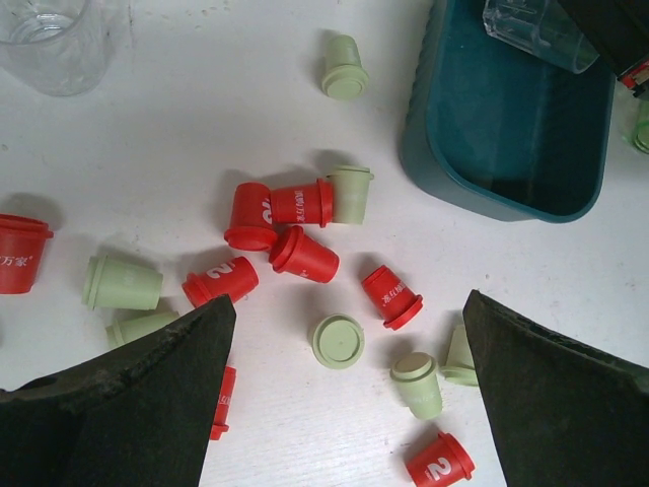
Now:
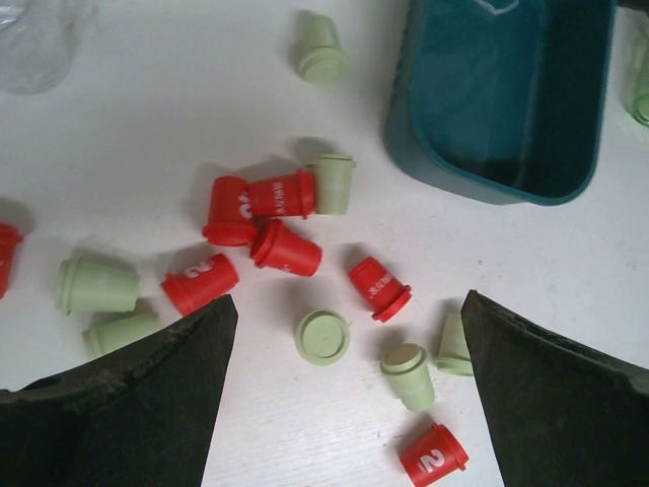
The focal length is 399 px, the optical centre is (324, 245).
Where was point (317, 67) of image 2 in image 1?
[340, 83]
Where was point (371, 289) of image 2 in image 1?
[385, 297]
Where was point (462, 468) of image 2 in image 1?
[468, 477]
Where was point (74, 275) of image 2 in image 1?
[102, 271]
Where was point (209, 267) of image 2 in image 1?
[230, 269]
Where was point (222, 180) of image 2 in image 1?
[245, 186]
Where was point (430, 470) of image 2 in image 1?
[437, 478]
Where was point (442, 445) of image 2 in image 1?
[449, 454]
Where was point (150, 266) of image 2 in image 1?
[173, 266]
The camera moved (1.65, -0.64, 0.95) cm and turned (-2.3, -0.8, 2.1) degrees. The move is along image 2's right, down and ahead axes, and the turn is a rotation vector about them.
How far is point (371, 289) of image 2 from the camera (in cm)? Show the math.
In image 1: (385, 297)
Lens distortion: small
With the camera's turn undone = (385, 297) rotated by (2.3, 0.8, -2.1) degrees = (392, 279)
Parallax in x = 392 - 371 = 21 px
Pixels from centre = 392 - 324 = 68 px
Depth = (focal length * move right - pixels from centre * move ahead) / parallax = (399 * 1.65 - 68 * 0.95) / 21 = (658.35 - 64.6) / 21 = 593.75 / 21 = 28.3 cm
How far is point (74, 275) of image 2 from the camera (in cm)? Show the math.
In image 1: (102, 271)
Lens distortion: small
With the camera's turn undone = (102, 271) rotated by (2.3, 0.8, -2.1) degrees = (111, 263)
Parallax in x = 111 - 74 = 37 px
Pixels from centre = 111 - 324 = -213 px
Depth = (focal length * move right - pixels from centre * move ahead) / parallax = (399 * 1.65 - (-213) * 0.95) / 37 = (658.35 - (-202.35)) / 37 = 860.7 / 37 = 23.3 cm
